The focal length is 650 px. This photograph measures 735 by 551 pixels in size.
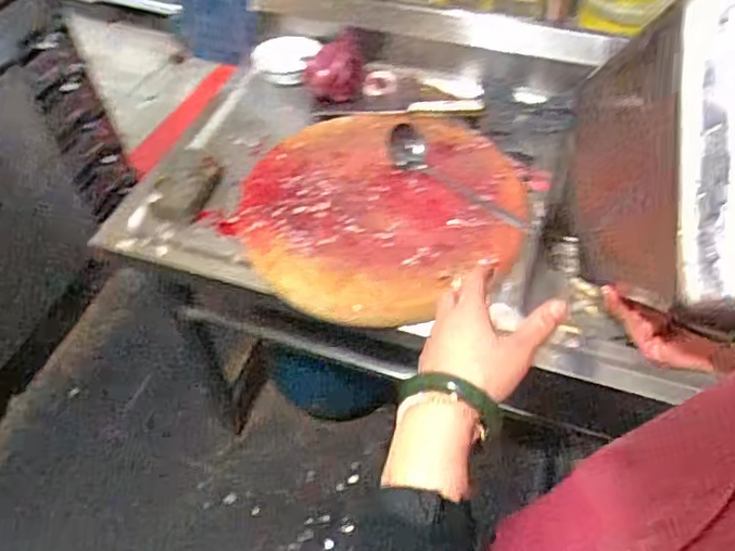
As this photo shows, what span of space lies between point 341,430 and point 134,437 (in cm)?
55.6

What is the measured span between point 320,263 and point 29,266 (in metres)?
1.050

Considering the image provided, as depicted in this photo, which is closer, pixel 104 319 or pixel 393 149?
pixel 393 149

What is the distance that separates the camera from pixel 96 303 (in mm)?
1734

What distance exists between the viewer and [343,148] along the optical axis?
3.350 feet

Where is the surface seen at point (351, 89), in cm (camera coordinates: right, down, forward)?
(-2.9, -32.8, 113.8)

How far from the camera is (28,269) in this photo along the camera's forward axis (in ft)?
5.179

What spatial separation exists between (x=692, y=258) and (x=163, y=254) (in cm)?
70.0

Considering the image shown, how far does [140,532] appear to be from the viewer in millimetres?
1460

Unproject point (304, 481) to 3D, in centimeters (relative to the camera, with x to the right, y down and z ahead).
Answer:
(-14.7, 48.1, 151.2)

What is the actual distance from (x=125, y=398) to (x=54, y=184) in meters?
0.586

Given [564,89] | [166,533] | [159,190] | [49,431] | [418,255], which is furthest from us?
[49,431]

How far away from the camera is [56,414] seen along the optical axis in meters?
1.635

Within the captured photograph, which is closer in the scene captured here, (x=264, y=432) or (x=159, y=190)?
(x=159, y=190)

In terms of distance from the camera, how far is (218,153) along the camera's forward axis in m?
1.062

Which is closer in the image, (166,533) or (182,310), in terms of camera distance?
(182,310)

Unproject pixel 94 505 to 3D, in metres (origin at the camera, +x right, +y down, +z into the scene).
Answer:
(-0.656, 0.555, 1.555)

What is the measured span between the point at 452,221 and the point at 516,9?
1.444 ft

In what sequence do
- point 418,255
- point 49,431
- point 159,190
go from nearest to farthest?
point 418,255 → point 159,190 → point 49,431

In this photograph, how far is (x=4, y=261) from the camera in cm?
152.0

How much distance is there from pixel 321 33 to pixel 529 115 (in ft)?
1.381

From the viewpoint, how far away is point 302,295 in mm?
827

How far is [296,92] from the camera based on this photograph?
1159 millimetres
